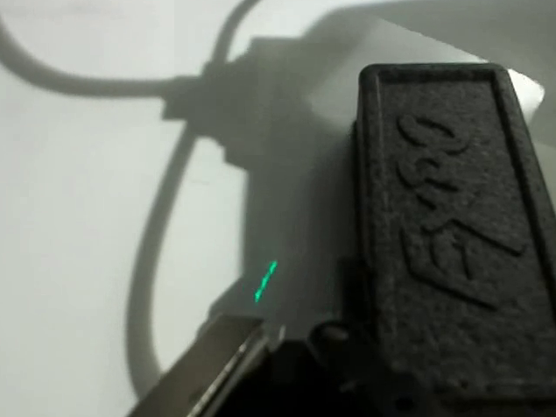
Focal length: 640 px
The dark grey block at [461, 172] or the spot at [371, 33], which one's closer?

The dark grey block at [461, 172].

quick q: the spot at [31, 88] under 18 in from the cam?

Yes.

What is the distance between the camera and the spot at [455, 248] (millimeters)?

151 mm.

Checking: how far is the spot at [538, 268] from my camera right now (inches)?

5.7 in.

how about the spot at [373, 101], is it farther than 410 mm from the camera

No.

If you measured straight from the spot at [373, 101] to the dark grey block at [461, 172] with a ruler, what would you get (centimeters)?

3.6 cm.

